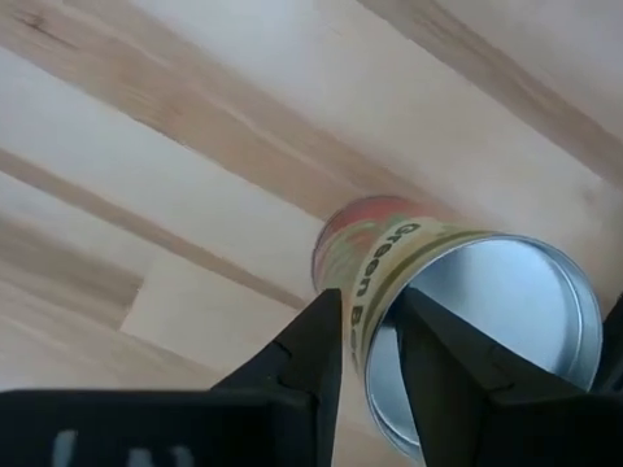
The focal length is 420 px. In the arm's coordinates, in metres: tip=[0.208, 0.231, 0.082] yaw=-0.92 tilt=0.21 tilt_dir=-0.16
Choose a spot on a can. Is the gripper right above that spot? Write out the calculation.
Can: pixel (502, 279)
Spot straight below the gripper: (371, 306)
Offset right in the picture ≈ 0.039 m
Offset up in the picture ≈ 0.005 m
Picture right, in the arm's axes = (cos(yaw), sin(yaw)) = (cos(-0.92), sin(-0.92)) = (0.606, -0.796)
Picture up, in the arm's axes = (-sin(yaw), cos(yaw)) = (0.796, 0.606)
Move = offset right × picture right + offset up × picture up = 0.039 × (0.606, -0.796) + 0.005 × (0.796, 0.606) = (0.028, -0.028) m
Goal = tip + move = (0.208, 0.231) + (0.028, -0.028) = (0.236, 0.203) m
Distance to move = √(0.028² + (-0.028)²) = 0.040 m
Lined up (within 0.02 m)? 0.040 ≥ 0.02, so no
